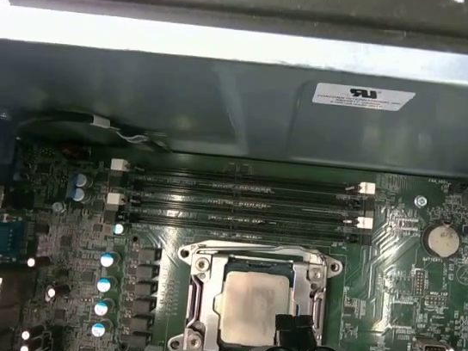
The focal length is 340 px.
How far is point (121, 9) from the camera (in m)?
0.069
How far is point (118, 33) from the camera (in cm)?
6.9
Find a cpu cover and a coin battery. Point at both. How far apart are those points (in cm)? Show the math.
Cpu cover: at (200, 292), depth ≈ 20.6 cm
Coin battery: at (440, 240), depth ≈ 21.1 cm
Gap in the image plane ≈ 15.2 cm
Depth gap = 21.1 − 20.6 = 0.5 cm
Total distance = √(gap in the image plane² + depth gap²) = √(15.2² + 0.5²) = 15.2 cm
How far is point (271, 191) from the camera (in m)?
0.215
